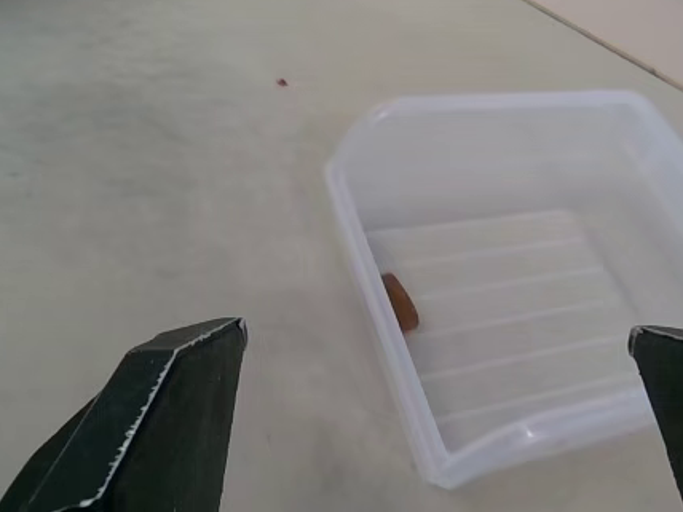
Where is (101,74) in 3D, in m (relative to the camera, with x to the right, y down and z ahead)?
(-0.089, -0.068, 0.242)

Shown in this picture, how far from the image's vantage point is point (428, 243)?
21.1 cm

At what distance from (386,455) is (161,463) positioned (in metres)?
0.10

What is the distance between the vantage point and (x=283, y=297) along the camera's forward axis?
190 mm

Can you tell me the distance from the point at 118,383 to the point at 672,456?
7.6 centimetres

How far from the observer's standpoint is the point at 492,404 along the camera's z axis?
17.3 centimetres

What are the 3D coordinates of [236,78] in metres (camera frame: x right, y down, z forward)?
(-0.040, -0.070, 0.253)

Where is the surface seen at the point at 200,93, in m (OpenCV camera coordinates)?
(-0.053, -0.062, 0.245)

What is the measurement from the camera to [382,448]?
0.16 m

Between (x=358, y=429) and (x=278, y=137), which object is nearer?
(x=358, y=429)

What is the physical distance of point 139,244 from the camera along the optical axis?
195 millimetres

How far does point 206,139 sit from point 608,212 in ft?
0.50

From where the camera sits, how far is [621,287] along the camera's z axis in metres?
0.21

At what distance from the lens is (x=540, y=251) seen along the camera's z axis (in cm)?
21.7

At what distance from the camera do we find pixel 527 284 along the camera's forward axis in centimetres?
20.6

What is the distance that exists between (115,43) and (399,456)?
195 millimetres

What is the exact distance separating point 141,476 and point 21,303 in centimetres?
13.1

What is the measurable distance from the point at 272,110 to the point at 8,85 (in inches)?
3.61

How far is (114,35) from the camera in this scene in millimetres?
258

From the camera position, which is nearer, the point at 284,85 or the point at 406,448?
the point at 406,448

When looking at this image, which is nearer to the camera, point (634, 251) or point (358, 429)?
point (358, 429)
